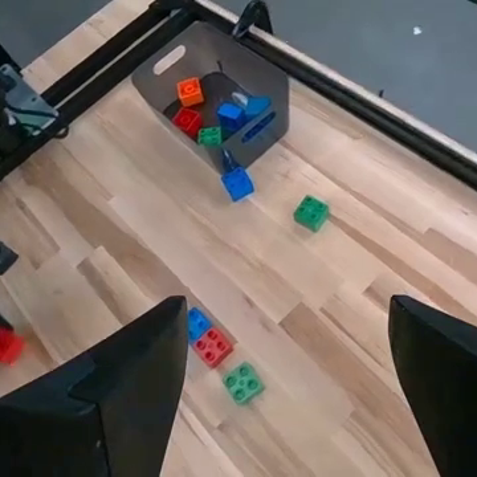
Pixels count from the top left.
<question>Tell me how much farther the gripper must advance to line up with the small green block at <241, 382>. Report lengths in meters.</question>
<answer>Around 0.270 meters.</answer>
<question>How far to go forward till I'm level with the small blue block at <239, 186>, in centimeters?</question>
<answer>Around 44.1 centimeters.</answer>
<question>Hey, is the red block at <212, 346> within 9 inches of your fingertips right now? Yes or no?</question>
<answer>No.</answer>
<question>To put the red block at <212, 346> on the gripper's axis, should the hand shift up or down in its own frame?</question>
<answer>Down.</answer>
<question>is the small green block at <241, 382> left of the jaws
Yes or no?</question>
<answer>Yes.</answer>
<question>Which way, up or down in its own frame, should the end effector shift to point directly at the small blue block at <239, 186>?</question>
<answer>Down.</answer>
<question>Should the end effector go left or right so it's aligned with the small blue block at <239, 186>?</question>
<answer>Left.</answer>
